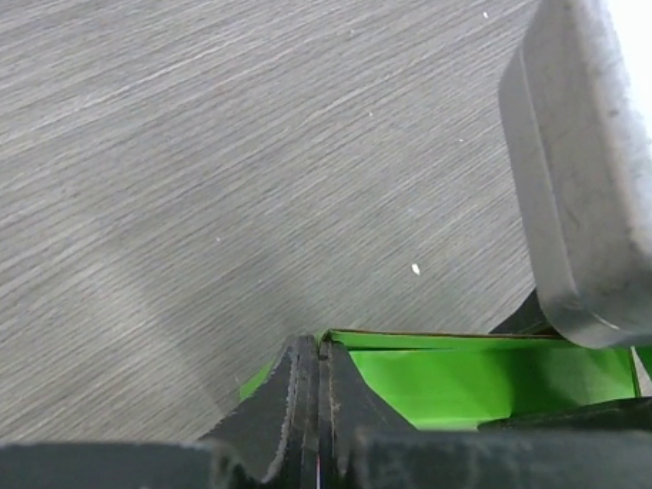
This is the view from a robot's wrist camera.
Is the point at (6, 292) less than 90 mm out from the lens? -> no
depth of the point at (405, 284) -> 268 mm
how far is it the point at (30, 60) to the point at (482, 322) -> 237 mm
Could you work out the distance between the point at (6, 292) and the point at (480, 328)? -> 208 mm
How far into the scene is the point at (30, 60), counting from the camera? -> 244 mm
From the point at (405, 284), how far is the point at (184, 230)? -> 105 mm
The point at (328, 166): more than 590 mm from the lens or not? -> no
